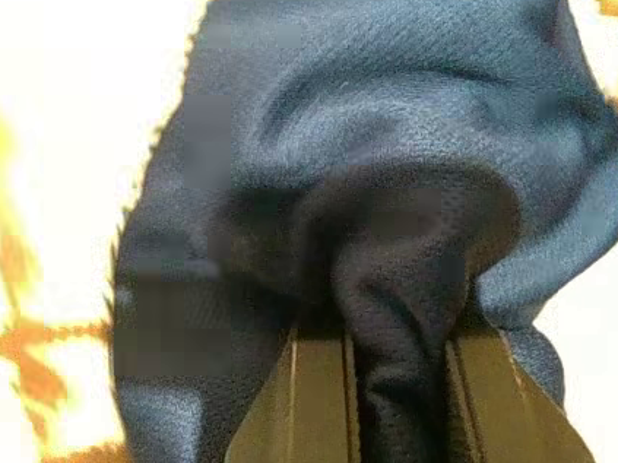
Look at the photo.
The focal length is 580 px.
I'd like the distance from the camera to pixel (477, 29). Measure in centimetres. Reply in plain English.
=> Looking through the camera, pixel (477, 29) is about 9.3cm away.
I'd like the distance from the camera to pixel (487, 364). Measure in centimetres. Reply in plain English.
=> Looking through the camera, pixel (487, 364) is about 7.7cm away.
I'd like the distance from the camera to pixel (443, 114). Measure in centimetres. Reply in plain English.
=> Looking through the camera, pixel (443, 114) is about 8.6cm away.
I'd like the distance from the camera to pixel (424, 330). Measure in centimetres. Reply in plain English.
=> Looking through the camera, pixel (424, 330) is about 8.0cm away.
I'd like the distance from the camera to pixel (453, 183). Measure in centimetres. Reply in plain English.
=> Looking through the camera, pixel (453, 183) is about 8.1cm away.
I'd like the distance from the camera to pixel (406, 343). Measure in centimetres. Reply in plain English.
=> Looking through the camera, pixel (406, 343) is about 8.0cm away.
